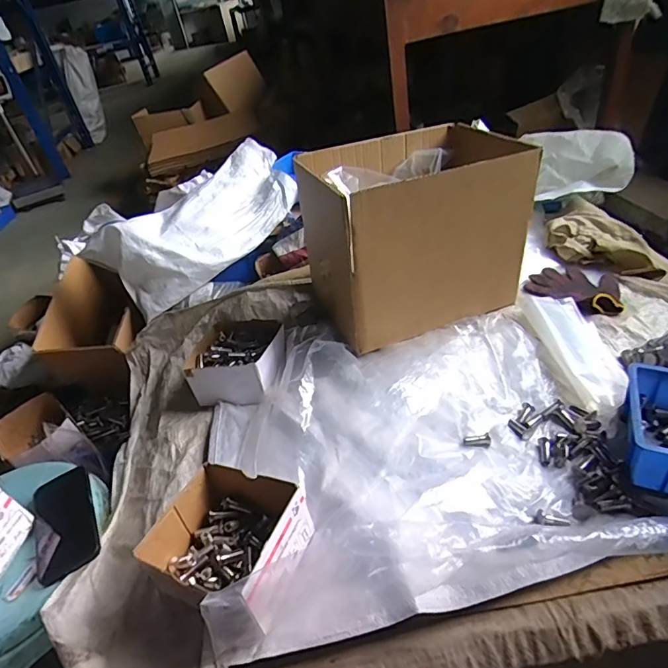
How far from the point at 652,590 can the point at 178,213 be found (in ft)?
3.423

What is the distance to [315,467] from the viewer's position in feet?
1.993

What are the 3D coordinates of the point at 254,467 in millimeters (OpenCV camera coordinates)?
(-107, 181, 625)

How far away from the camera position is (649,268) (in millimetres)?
856

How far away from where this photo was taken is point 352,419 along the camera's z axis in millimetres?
673

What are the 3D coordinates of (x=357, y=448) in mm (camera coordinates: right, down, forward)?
(32, 156, 632)

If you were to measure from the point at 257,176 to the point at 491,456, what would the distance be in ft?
2.775

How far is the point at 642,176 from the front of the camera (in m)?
1.619

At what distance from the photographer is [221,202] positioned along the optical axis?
1.081 metres

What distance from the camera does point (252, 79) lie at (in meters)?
2.399

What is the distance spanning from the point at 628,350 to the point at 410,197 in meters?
0.434

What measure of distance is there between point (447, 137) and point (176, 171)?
173.2 cm

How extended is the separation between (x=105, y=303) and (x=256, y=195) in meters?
0.497

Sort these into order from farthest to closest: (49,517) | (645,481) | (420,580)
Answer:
(49,517)
(645,481)
(420,580)

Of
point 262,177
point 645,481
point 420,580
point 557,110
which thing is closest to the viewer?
point 420,580

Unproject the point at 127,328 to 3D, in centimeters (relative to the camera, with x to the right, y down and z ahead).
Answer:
(-44.0, -1.2, 98.4)

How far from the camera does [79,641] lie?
51.2cm

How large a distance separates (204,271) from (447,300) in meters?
0.518

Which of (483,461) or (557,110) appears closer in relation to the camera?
(483,461)

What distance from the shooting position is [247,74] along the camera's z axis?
7.833ft

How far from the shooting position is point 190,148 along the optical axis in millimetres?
2412

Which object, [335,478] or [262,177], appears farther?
[262,177]
